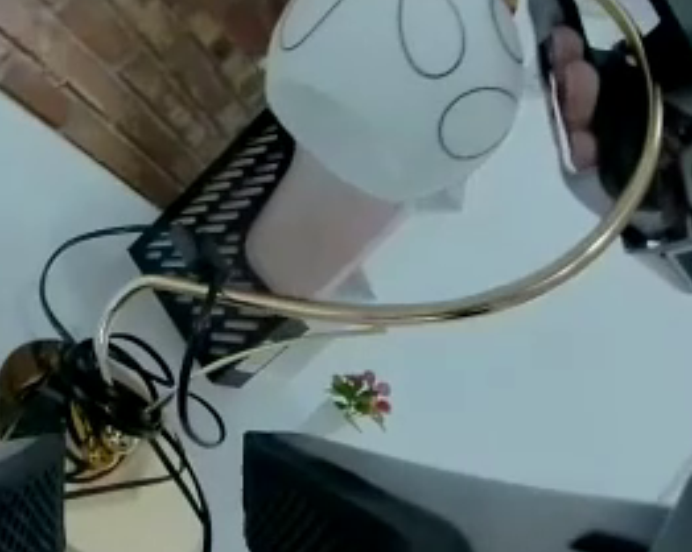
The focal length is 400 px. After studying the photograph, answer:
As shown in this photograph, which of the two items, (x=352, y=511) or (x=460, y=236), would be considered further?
(x=460, y=236)

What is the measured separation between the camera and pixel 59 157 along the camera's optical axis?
0.362 m

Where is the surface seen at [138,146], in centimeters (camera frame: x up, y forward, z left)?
(20.9, 54.8, 31.3)

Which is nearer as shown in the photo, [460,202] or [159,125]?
[159,125]

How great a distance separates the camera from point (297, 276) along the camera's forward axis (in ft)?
1.655

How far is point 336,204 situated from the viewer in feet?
1.741

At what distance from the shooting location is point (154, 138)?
0.563m

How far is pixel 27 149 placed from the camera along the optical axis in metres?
0.312

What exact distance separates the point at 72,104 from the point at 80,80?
3.6 centimetres

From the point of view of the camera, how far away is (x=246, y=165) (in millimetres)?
557

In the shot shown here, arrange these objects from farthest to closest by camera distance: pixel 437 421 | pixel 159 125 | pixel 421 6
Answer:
pixel 437 421 > pixel 159 125 > pixel 421 6

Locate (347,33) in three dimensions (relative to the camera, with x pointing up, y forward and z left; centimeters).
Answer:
(9.9, 15.6, -0.7)

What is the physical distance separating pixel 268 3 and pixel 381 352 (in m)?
0.661

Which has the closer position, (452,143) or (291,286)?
(452,143)

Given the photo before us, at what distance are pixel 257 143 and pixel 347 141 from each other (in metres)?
0.424

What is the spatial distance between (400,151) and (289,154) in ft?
1.312

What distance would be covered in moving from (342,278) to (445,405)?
459 mm

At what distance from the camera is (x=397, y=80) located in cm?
16.0

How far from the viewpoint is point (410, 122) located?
0.170 metres

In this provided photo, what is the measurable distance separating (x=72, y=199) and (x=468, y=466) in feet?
2.831

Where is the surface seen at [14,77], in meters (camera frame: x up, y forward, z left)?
(0.248, 0.326, 0.374)

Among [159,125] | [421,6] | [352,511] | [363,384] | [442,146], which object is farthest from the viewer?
[363,384]

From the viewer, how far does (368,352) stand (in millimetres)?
821
